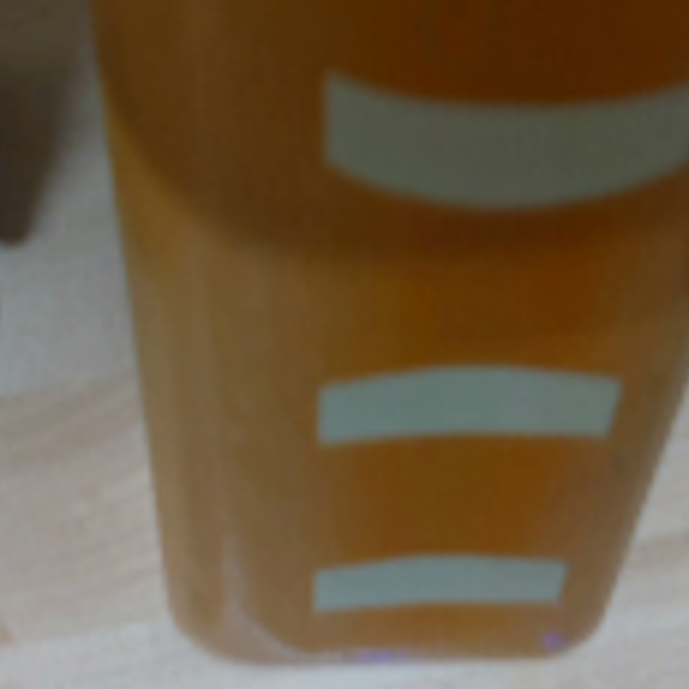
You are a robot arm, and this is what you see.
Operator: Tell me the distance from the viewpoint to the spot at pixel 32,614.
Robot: 10.5cm.
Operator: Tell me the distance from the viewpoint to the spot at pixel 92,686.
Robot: 11.5cm.
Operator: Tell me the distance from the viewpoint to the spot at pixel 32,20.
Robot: 6.3cm.
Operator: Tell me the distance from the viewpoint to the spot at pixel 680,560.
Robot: 10.6cm.
